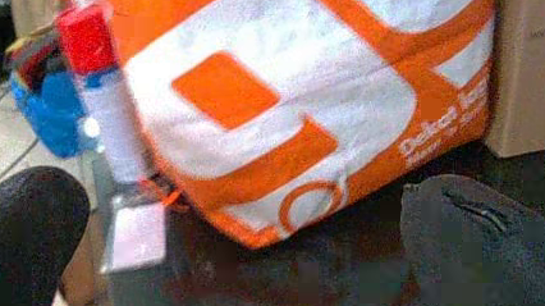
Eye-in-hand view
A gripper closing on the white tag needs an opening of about 5.0 centimetres.
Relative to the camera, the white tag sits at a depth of 48.1 centimetres.
